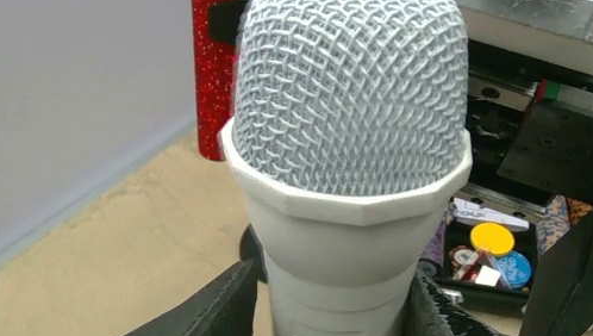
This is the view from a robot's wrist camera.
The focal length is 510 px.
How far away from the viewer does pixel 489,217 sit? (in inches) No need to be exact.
24 inches
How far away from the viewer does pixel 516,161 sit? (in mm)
176 millimeters
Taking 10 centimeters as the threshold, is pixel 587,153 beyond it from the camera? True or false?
True
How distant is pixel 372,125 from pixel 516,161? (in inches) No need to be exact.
4 inches
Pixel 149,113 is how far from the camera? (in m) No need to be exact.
0.77 meters
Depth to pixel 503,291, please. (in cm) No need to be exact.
50 centimeters
